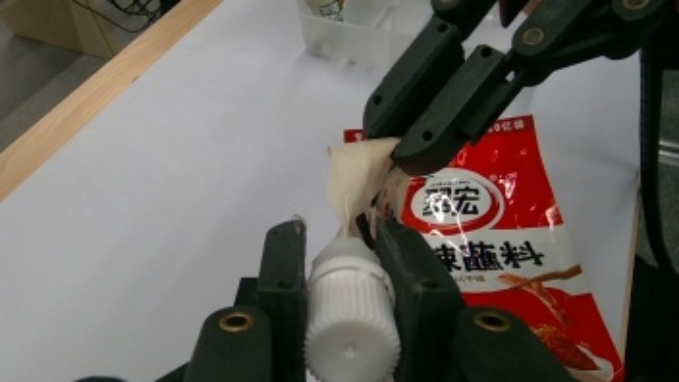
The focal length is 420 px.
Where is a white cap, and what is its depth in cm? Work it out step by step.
Position in the image: (352, 340)
Edge pixels: (309, 313), (392, 313)
Span in the image = 392 − 309 = 83 px
True span ≈ 1.6 cm
Depth = focal length × true span / span in the image = 420 × 1.6 / 83 = 8.1 cm
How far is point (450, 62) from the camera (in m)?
0.132
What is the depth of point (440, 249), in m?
0.306
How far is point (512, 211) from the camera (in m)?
0.317
